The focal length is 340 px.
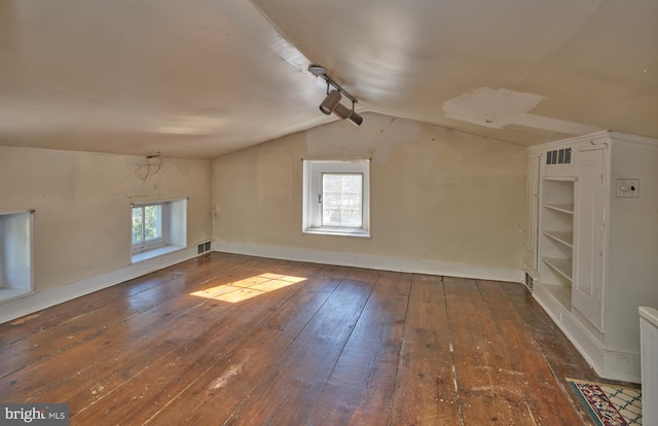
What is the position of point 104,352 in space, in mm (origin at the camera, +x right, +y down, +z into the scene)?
(-1451, 900, 2217)

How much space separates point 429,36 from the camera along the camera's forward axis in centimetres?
132

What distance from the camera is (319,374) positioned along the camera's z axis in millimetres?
2031

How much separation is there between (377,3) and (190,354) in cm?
221

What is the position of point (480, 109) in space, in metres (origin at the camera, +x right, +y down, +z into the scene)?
(1.07, -0.73, 2.43)

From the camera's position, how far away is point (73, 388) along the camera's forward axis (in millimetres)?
1843

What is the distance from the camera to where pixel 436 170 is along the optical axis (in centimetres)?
394

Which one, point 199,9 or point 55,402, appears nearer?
point 199,9

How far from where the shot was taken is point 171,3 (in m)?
1.27

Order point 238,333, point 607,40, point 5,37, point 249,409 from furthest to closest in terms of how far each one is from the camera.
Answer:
point 238,333
point 249,409
point 5,37
point 607,40

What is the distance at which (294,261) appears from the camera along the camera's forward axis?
4.55 m

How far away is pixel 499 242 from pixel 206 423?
131 inches

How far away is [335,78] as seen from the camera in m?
2.42

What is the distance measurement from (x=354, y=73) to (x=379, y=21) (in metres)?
0.92

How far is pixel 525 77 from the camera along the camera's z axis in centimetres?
154

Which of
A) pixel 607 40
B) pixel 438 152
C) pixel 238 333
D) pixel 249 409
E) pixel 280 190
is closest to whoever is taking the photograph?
pixel 607 40

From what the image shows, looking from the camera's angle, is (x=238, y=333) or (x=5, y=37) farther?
(x=238, y=333)

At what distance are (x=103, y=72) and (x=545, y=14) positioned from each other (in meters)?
1.84

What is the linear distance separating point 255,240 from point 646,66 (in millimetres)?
4332

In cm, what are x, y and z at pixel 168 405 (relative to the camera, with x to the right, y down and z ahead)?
(-81, 97, 172)

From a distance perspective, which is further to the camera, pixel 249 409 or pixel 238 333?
pixel 238 333

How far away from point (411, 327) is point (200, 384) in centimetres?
155

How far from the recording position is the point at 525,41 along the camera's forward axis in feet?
3.90
